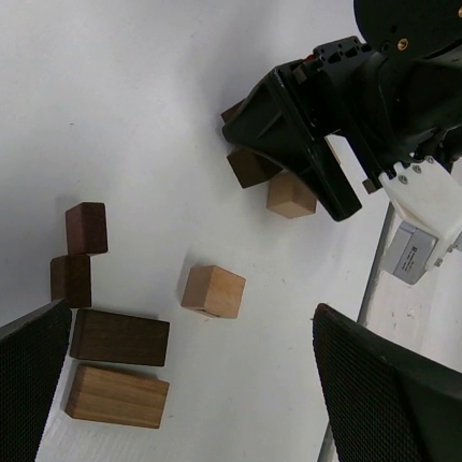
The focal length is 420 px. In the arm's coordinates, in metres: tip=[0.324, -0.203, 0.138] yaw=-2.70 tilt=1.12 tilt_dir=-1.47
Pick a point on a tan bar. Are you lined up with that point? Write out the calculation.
Tan bar: at (116, 395)
Going straight down, the gripper lands at: (83, 311)
Gap right in the image: about 0.024 m
Gap up in the image: about -0.050 m
Image right, in the arm's axes = (cos(yaw), sin(yaw)) = (cos(-2.70), sin(-2.70)) = (-0.904, -0.427)
Image up, in the arm's axes = (-sin(yaw), cos(yaw)) = (0.427, -0.904)
Move = gap right * image right + gap up * image up = 0.024 * (-0.904, -0.427) + (-0.050) * (0.427, -0.904) = (-0.043, 0.035) m
Target = tip + move = (0.324, -0.203) + (-0.043, 0.035) = (0.281, -0.168) m
Distance to move = sqrt((-0.043)^2 + 0.035^2) = 0.055 m
Lined up (within 0.02 m)? 0.055 >= 0.02, so no
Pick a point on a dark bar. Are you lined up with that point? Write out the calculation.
Dark bar: at (119, 336)
Going straight down, the gripper lands at: (83, 311)
Gap right in the image: about 0.024 m
Gap up in the image: about -0.015 m
Image right, in the arm's axes = (cos(yaw), sin(yaw)) = (cos(-2.70), sin(-2.70)) = (-0.904, -0.427)
Image up, in the arm's axes = (-sin(yaw), cos(yaw)) = (0.427, -0.904)
Move = gap right * image right + gap up * image up = 0.024 * (-0.904, -0.427) + (-0.015) * (0.427, -0.904) = (-0.028, 0.003) m
Target = tip + move = (0.324, -0.203) + (-0.028, 0.003) = (0.296, -0.200) m
Distance to move = sqrt((-0.028)^2 + 0.003^2) = 0.028 m
Lined up (within 0.02 m)? 0.028 >= 0.02, so no
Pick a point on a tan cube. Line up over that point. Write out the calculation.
Tan cube: at (213, 291)
Going straight down, the gripper lands at: (83, 311)
Gap right in the image: about 0.083 m
Gap up in the image: about 0.015 m
Image right, in the arm's axes = (cos(yaw), sin(yaw)) = (cos(-2.70), sin(-2.70)) = (-0.904, -0.427)
Image up, in the arm's axes = (-sin(yaw), cos(yaw)) = (0.427, -0.904)
Move = gap right * image right + gap up * image up = 0.083 * (-0.904, -0.427) + 0.015 * (0.427, -0.904) = (-0.069, -0.049) m
Target = tip + move = (0.324, -0.203) + (-0.069, -0.049) = (0.255, -0.252) m
Distance to move = sqrt((-0.069)^2 + (-0.049)^2) = 0.085 m
Lined up already (within 0.02 m)? 0.085 >= 0.02, so no
